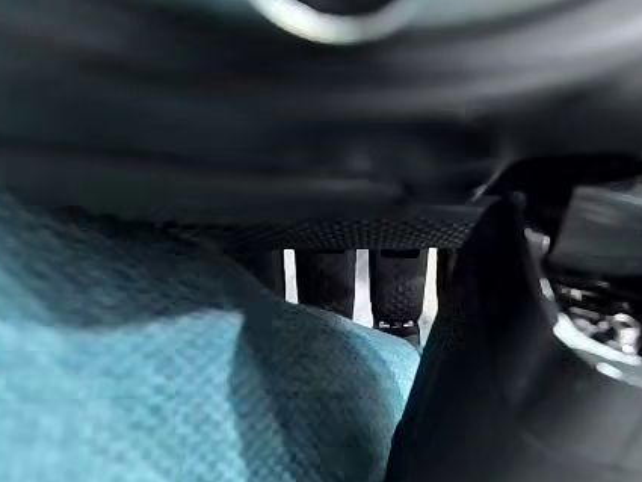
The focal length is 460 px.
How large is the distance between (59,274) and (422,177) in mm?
53

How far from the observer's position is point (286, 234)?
0.084 metres

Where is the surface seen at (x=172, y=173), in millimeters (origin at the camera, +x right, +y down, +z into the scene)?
(-19, -9, 66)

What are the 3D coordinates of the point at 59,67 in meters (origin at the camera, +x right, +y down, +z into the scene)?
(-0.028, -0.019, 0.058)

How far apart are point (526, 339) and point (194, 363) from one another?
0.053 metres

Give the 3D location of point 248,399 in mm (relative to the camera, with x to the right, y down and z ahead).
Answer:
(-12, 27, 78)

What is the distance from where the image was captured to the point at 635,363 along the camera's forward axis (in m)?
0.048

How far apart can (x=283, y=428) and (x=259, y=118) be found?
1.99 inches

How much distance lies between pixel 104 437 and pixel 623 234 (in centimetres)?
7.7

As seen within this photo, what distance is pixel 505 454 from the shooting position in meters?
0.058

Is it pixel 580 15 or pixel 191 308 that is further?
pixel 191 308

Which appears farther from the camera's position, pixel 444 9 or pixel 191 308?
pixel 191 308

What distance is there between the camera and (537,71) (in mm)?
51

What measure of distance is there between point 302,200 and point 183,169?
16 mm

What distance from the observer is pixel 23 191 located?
0.237ft

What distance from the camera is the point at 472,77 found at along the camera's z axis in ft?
0.173

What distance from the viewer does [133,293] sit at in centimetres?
7.6

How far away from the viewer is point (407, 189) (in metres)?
0.066

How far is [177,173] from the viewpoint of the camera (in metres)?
0.066
